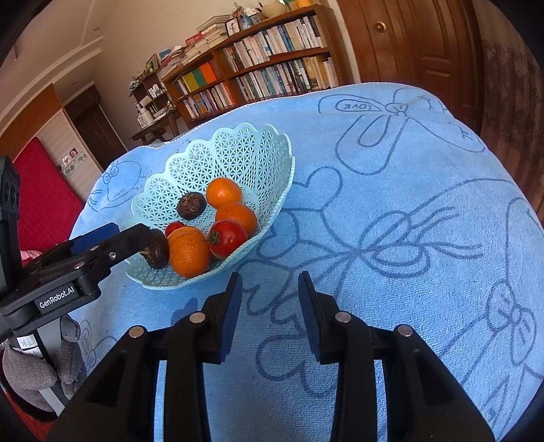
In the comparison between the pale green lattice basket near (238, 150) and the surface at (168, 70), the closer to the camera is the pale green lattice basket near (238, 150).
Measured in 3D, the distance from the pale green lattice basket near (238, 150) to the surface at (254, 219) is 12 cm.
Weighing the surface at (143, 118) against the surface at (105, 196) for camera distance, the nearer is the surface at (105, 196).
Between the surface at (111, 142) and the surface at (123, 241), the one lying at greater depth is the surface at (111, 142).
The camera is separated from the surface at (442, 283) by 11 cm.
The 3D distance between the surface at (123, 241) and the surface at (442, 283) comes to 23 cm.
